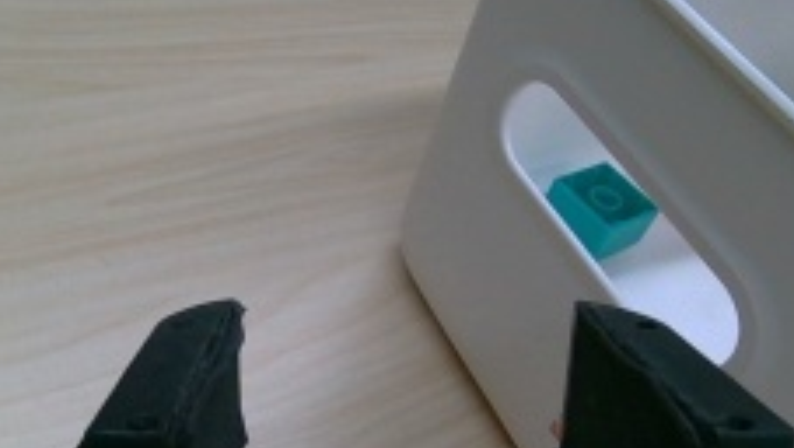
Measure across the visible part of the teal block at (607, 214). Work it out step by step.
True size ≈ 3.9 cm
Edges: (568, 175), (635, 242)
Size in pixels = √((635 − 568)² + (242 − 175)²) = 95 px
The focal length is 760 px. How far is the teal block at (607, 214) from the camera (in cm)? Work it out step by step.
Depth = focal length × true size ÷ size in pixels = 760 × 3.9 ÷ 95 = 31.2 cm
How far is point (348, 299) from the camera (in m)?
0.279
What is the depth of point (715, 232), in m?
0.156
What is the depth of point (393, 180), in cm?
32.0
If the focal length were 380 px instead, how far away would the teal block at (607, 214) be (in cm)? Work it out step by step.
Depth = focal length × true size ÷ size in pixels = 380 × 3.9 ÷ 95 = 15.6 cm
